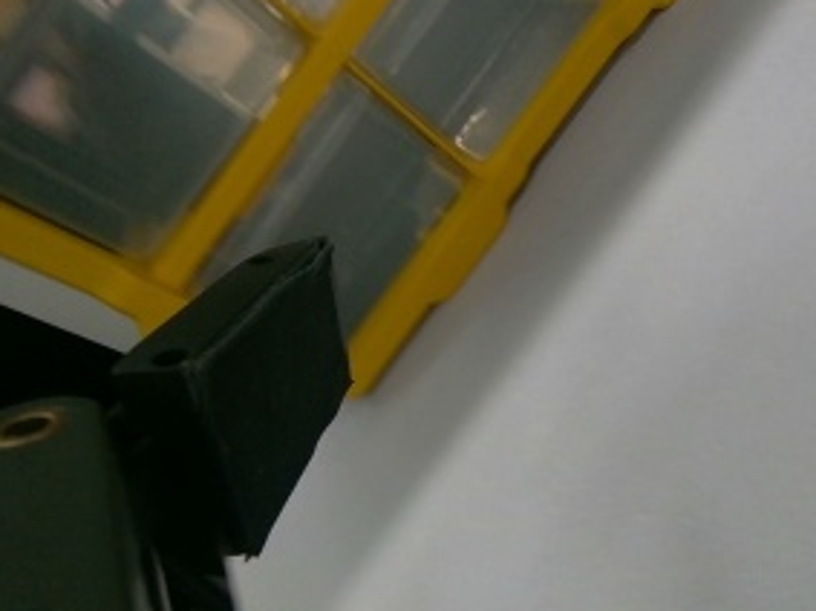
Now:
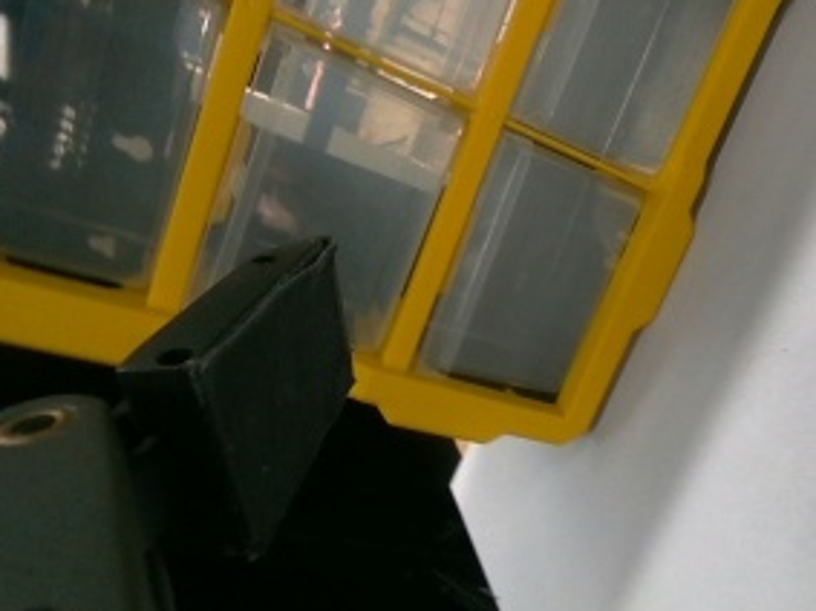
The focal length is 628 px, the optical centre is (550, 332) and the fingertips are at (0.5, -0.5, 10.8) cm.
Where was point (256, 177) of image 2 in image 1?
[33, 28]
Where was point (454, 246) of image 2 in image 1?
[262, 173]
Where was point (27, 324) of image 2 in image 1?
out of view
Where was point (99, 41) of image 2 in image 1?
out of view
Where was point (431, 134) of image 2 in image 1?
[264, 55]
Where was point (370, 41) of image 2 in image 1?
out of view
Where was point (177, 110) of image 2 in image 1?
out of view
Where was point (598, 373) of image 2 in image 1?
[387, 336]
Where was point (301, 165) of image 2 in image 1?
[97, 36]
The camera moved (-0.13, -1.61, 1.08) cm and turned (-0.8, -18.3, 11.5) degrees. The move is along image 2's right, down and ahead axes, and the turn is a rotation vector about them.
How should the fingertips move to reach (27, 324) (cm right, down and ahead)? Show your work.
Same point in image 1: out of view, so can't triangulate
Depth by eye ≈ 22.3 cm
Right of the camera ≈ -18.8 cm
Down from the camera ≈ -0.3 cm
Offset = (right, down, depth) − fingertips = (-18.8, -0.3, 22.3) − (0.5, -0.5, 10.8) = (-19.3, 0.2, 11.5) cm
Is that point where the fingertips would close? no
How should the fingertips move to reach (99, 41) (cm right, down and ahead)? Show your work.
Same point in image 1: out of view, so can't triangulate
Depth by eye ≈ 21.6 cm
Right of the camera ≈ -15.7 cm
Down from the camera ≈ -10.1 cm
Offset = (right, down, depth) − fingertips = (-15.7, -10.1, 21.6) − (0.5, -0.5, 10.8) = (-16.2, -9.6, 10.8) cm
Is that point where the fingertips would close? no
